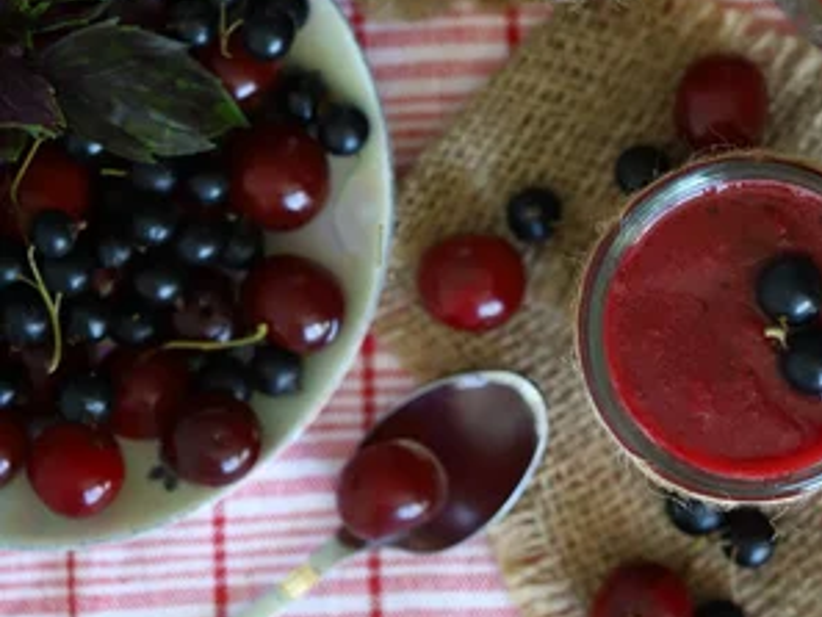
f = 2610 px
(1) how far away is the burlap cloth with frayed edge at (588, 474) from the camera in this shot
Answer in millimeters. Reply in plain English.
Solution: The burlap cloth with frayed edge at (588, 474) has a depth from the camera of 547 mm.
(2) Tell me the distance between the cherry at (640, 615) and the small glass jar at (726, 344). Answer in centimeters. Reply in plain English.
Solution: Measured in 3D, the distance from the cherry at (640, 615) to the small glass jar at (726, 344) is 7.9 cm.
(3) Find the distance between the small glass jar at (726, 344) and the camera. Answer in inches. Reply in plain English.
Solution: The camera is separated from the small glass jar at (726, 344) by 19.0 in.
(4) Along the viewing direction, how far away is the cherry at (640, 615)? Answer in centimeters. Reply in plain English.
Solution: From the viewpoint of this photo, the cherry at (640, 615) is 53.2 cm away.
